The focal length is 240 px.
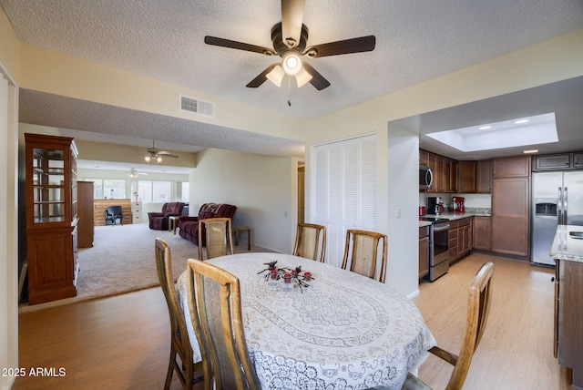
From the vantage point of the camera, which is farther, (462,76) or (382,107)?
(382,107)

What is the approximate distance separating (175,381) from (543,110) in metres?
3.88

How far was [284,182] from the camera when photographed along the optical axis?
5.15m

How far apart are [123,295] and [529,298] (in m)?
5.20

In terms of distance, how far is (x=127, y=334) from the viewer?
7.47 ft

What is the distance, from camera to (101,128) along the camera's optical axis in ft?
9.23

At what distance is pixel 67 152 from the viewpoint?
3.05m

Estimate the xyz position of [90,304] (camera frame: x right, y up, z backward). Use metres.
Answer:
(-2.40, -1.31, -2.86)

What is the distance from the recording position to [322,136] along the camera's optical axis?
3387 mm

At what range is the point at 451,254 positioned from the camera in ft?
14.2

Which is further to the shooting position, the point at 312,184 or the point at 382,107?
the point at 312,184

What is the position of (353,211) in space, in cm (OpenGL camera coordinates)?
(78, -21, -300)

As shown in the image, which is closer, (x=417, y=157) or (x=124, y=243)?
(x=417, y=157)

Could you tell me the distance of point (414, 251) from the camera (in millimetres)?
3123

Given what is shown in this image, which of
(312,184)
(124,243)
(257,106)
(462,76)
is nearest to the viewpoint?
(462,76)

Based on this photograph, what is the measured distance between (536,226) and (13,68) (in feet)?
23.4

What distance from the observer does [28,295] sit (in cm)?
284

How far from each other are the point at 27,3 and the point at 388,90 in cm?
280

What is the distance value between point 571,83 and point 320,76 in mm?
1796

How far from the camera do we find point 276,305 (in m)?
1.31

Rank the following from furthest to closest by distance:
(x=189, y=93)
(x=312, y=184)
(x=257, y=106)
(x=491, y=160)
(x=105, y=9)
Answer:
(x=491, y=160)
(x=312, y=184)
(x=257, y=106)
(x=189, y=93)
(x=105, y=9)

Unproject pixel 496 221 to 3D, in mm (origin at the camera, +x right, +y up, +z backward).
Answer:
(4195, -549, -4891)

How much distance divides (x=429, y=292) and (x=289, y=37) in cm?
346
